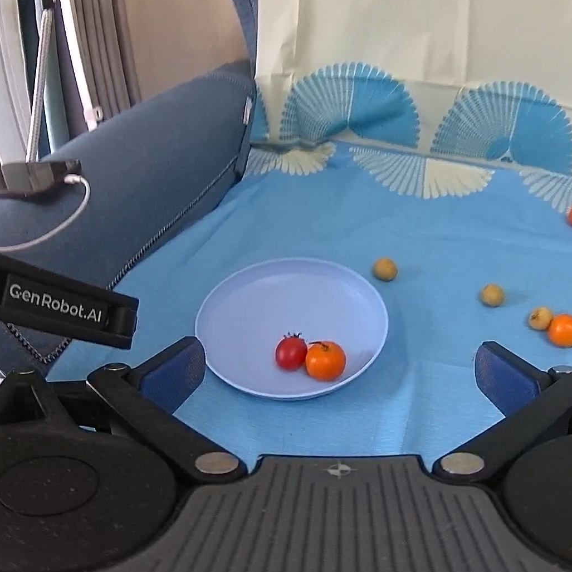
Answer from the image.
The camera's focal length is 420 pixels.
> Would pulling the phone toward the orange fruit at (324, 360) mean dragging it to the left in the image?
no
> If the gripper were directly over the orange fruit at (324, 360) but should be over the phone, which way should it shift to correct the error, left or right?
left
